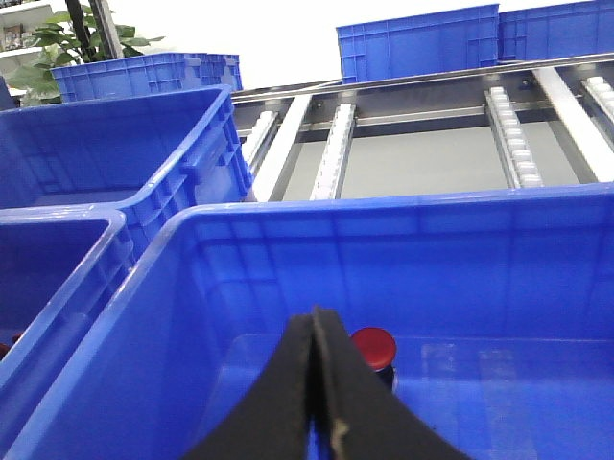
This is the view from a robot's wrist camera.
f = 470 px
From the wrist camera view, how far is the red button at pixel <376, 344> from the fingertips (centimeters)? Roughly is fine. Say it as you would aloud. twenty-seven centimetres
